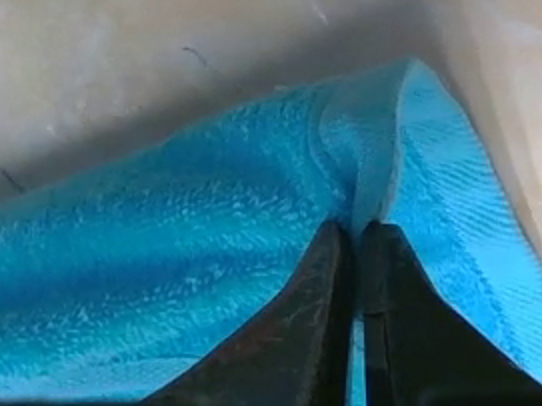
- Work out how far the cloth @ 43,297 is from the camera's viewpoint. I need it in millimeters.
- I'd estimate 217 mm.
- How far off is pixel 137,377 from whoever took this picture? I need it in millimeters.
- I'd estimate 218 mm.
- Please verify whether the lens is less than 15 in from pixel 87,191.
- yes
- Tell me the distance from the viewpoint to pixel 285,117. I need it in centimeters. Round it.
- Looks like 18 cm.
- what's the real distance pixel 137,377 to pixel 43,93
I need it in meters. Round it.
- Best guess: 0.08 m.
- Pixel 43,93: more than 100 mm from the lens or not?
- yes
